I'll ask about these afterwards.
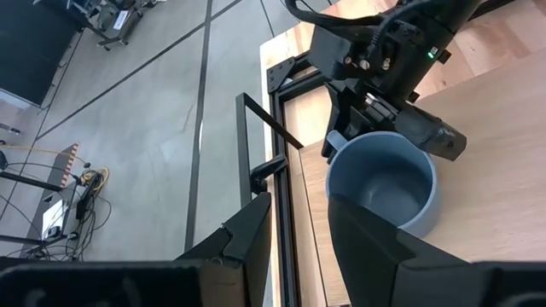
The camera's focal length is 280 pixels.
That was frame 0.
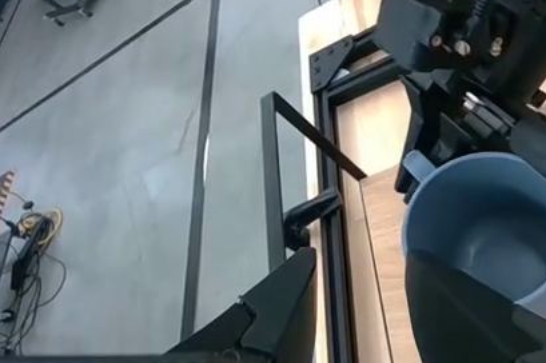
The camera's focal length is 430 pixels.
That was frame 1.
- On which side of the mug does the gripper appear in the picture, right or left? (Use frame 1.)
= left
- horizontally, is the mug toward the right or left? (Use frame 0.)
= right
